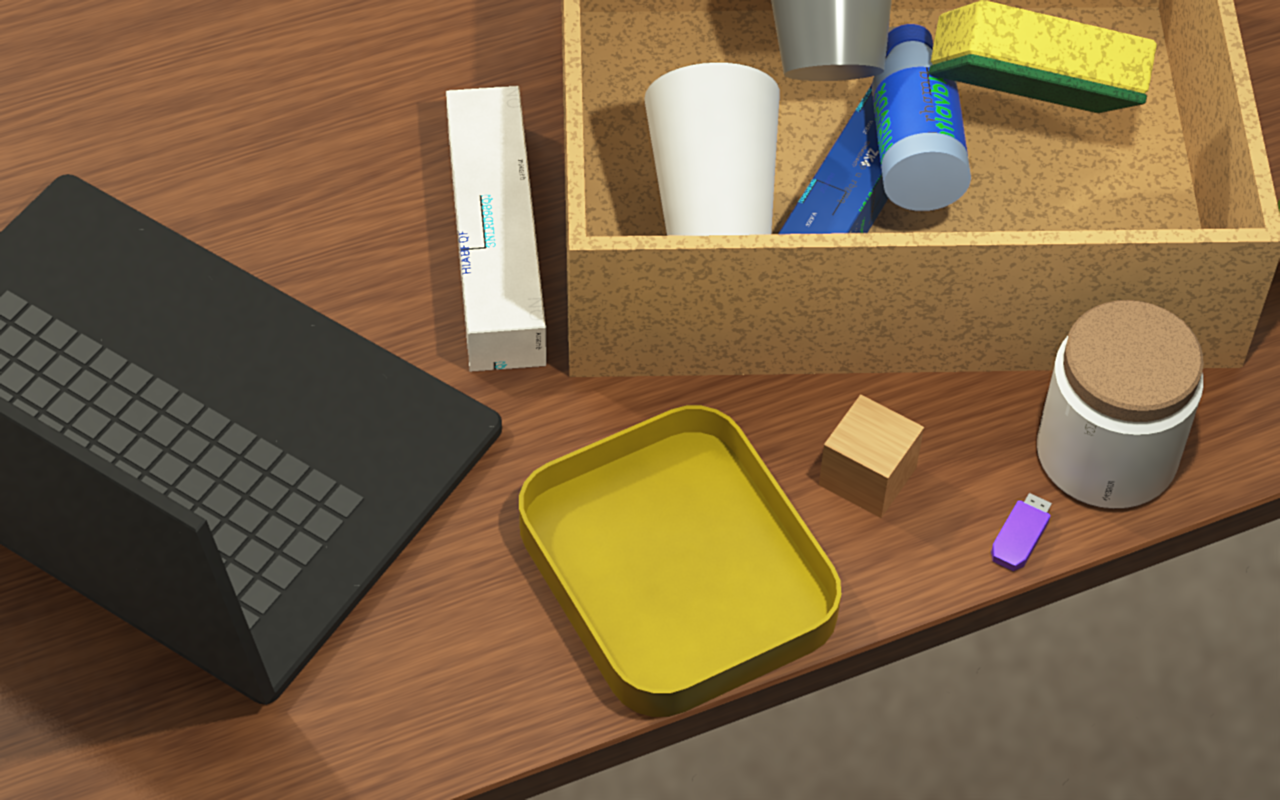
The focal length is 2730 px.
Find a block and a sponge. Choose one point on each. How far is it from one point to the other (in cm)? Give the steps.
Block: at (870, 456), depth ≈ 153.2 cm
Sponge: at (1042, 57), depth ≈ 156.3 cm
Offset in the image plane ≈ 24.9 cm
Depth offset = 156.3 − 153.2 = 3.1 cm
Distance = √(offset in the image plane² + depth offset²) = √(24.9² + 3.1²) = 25.1 cm
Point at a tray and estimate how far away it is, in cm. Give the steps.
Location: (678, 560)
Opposite edges: (571, 623), (784, 494)
Size in the image = √((784 − 571)² + (623 − 494)²) = 249 px
Actual size ≈ 14.5 cm
Distance = focal length × actual size ÷ size in the image = 2730 × 14.5 ÷ 249 = 159.0 cm
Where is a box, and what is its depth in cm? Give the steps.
Location: (495, 230)
Opposite edges: (457, 231), (533, 225)
Size in the image = √((533 − 457)² + (231 − 225)²) = 76 px
Actual size ≈ 4.5 cm
Distance = focal length × actual size ÷ size in the image = 2730 × 4.5 ÷ 76 = 161.6 cm
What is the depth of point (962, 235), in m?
1.524
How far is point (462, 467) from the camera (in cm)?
155.8
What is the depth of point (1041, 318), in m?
1.578
